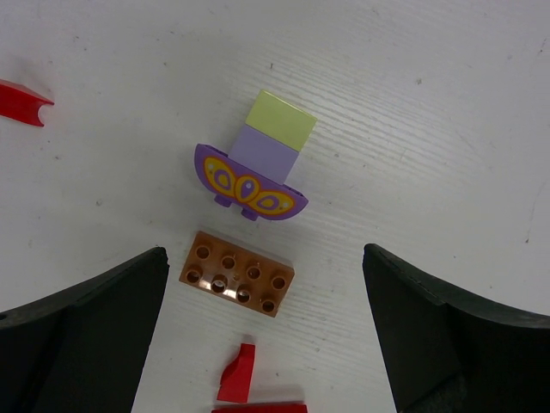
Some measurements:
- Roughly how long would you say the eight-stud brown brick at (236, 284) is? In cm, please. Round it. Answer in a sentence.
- The object referred to as the eight-stud brown brick at (236, 284) is roughly 6 cm long.
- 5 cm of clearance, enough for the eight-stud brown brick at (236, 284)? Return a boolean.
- true
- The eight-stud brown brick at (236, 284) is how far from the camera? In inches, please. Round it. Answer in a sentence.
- Along the camera's viewing axis, the eight-stud brown brick at (236, 284) is 8 in out.
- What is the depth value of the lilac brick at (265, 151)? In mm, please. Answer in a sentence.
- The lilac brick at (265, 151) lies at roughly 171 mm from the camera.
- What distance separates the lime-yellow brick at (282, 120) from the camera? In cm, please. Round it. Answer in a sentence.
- Seen from the camera, the lime-yellow brick at (282, 120) lies at a depth of 17 cm.
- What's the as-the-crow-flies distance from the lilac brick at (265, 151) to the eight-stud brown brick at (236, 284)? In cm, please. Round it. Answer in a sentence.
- The straight-line distance between the lilac brick at (265, 151) and the eight-stud brown brick at (236, 284) is 8 cm.
